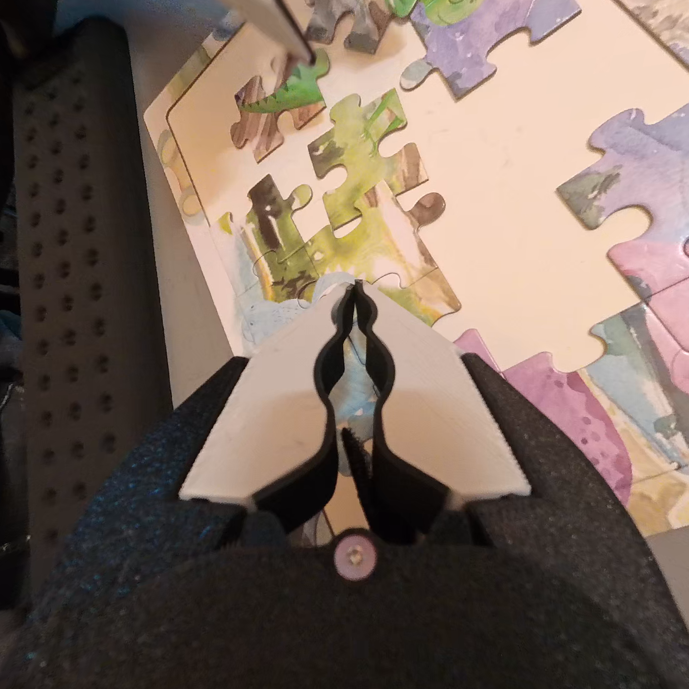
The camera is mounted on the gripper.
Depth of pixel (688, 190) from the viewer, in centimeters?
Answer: Its depth is about 10.3 centimeters.
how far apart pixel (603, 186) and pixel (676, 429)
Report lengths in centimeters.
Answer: Best guess: 7.8 centimeters.
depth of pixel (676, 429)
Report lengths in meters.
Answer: About 0.104 meters from the camera.
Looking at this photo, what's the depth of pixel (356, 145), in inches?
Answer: Its depth is about 6.2 inches.
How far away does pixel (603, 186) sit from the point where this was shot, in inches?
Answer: 4.5 inches.
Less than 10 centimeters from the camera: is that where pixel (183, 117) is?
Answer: no
